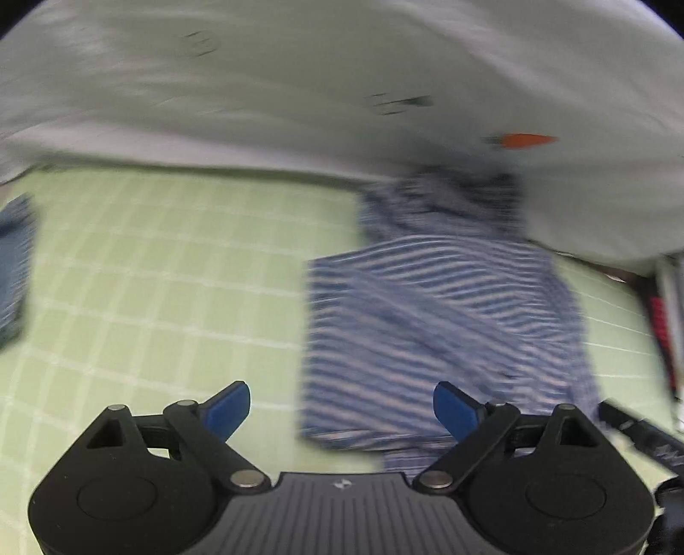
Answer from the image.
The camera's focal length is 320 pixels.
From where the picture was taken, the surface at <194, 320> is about 213 mm away.
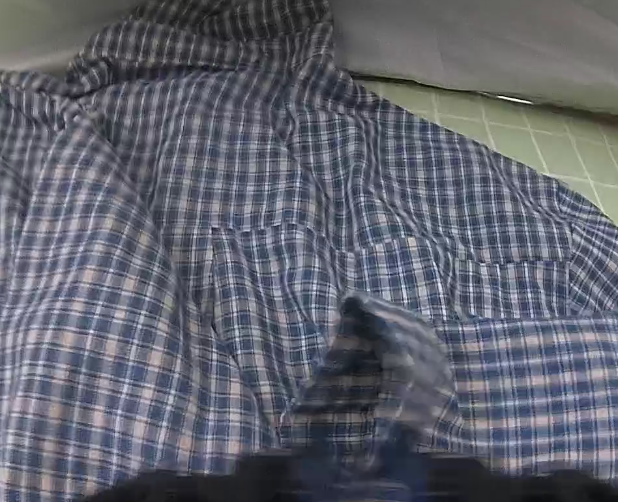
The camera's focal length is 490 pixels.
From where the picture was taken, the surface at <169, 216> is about 210 mm away.
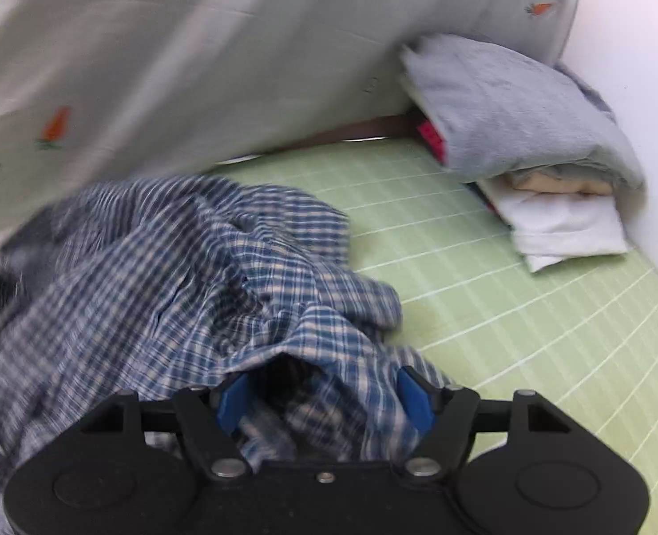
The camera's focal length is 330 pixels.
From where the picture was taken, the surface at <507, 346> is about 239 mm away.
